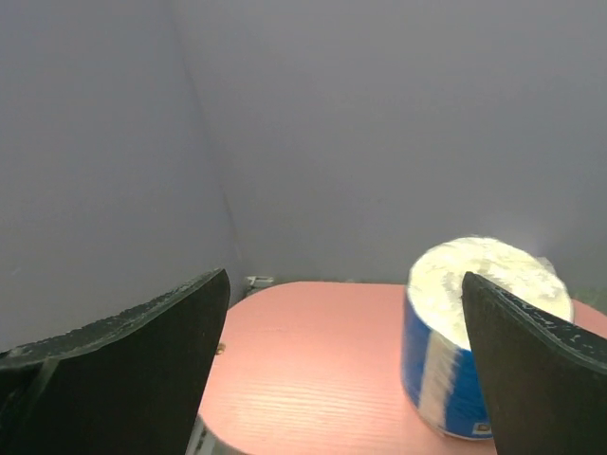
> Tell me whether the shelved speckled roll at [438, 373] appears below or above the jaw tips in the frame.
In the frame, the shelved speckled roll at [438, 373] is below the jaw tips.
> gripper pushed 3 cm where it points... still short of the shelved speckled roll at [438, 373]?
No
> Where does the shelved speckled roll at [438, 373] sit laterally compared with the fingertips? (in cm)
My estimate is 5.7 cm to the right.
